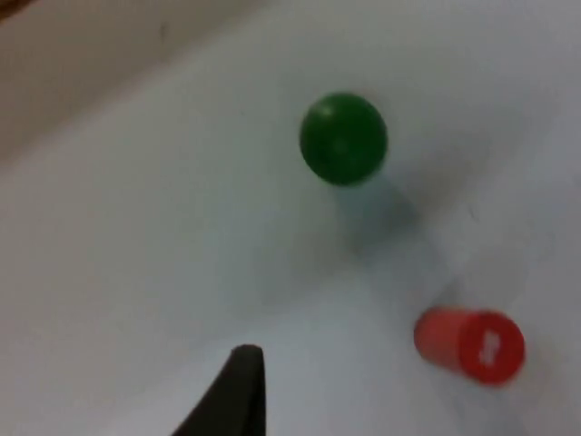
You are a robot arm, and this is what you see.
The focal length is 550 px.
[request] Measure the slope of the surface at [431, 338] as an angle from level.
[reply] 90 deg.
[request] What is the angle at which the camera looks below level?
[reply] 79 deg.
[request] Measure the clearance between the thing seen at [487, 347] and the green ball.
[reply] 70 millimeters.
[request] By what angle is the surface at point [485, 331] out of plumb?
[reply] 89 deg.
